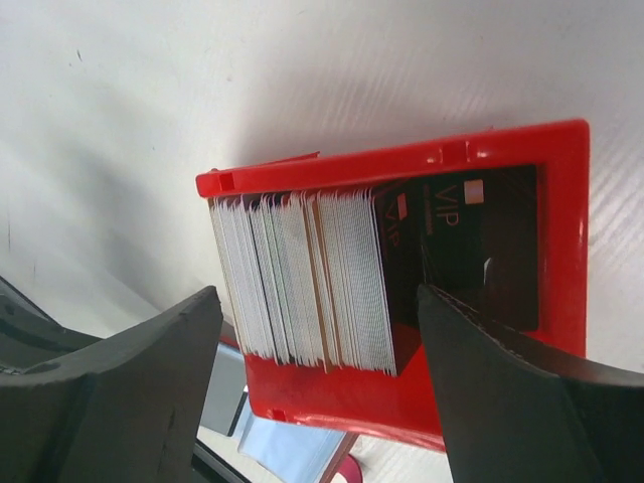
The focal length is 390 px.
Please identify which of the red bin near column 564, row 201 and the dark card near column 473, row 252 is nearest the camera.
Of the red bin near column 564, row 201 and the dark card near column 473, row 252, the shallower in depth is the red bin.

For my depth test, please say which of the spot at column 383, row 155 and the spot at column 256, row 315 is the farther object.
Checking the spot at column 383, row 155 against the spot at column 256, row 315, the farther from the camera turns out to be the spot at column 256, row 315.

Looking at this photo, is the credit cards near column 302, row 277 or the spot at column 549, row 382 farther from where the picture was taken?
In terms of distance to the camera, between the credit cards near column 302, row 277 and the spot at column 549, row 382 the larger belongs to the credit cards near column 302, row 277.

Between the credit cards near column 302, row 277 and the red bin near column 564, row 201, how far is it? Round it.
Measured in 3D, the distance from the red bin near column 564, row 201 to the credit cards near column 302, row 277 is 0.10m.

What distance separates the spot at column 459, row 363 from the camera? Round it.
Seen from the camera, the spot at column 459, row 363 lies at a depth of 0.10m.

The spot at column 152, row 153 or the spot at column 327, row 358: which one is farther away from the camera?
From the camera's viewpoint, the farther of the spot at column 152, row 153 and the spot at column 327, row 358 is the spot at column 152, row 153.

Give the depth of the spot at column 350, row 321 relative to the camera. Round it.
From where the picture was taken, the spot at column 350, row 321 is about 0.16m away.

